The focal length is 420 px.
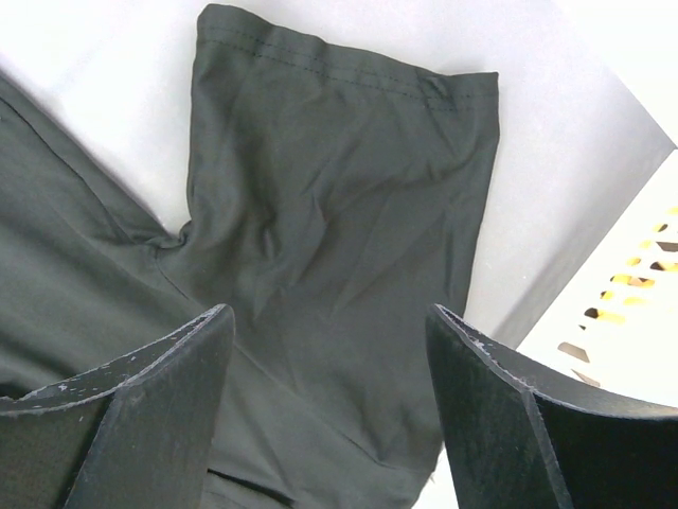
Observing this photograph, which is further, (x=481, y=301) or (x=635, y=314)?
(x=481, y=301)

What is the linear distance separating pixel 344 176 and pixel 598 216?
0.521 feet

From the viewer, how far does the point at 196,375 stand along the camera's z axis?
0.11 m

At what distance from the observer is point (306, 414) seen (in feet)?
0.74

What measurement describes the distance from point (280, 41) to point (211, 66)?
3.5 cm

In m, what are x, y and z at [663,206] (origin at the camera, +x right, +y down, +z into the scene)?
(0.186, -0.030, 0.235)

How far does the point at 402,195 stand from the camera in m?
0.22

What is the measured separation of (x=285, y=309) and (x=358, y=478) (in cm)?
10.8

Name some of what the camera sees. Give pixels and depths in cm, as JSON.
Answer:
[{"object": "sleeve", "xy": [339, 180], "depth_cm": 21.4}]

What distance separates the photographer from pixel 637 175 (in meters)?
0.25

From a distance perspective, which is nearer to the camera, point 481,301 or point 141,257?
point 141,257

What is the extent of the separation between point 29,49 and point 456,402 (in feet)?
0.75

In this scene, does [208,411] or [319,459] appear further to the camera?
[319,459]

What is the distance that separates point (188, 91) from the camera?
19.9 cm

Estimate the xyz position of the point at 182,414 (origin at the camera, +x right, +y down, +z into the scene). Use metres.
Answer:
(-0.037, 0.037, 0.097)

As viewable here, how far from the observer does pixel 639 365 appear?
190 millimetres

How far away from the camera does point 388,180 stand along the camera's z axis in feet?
0.72

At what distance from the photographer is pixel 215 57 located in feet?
0.61
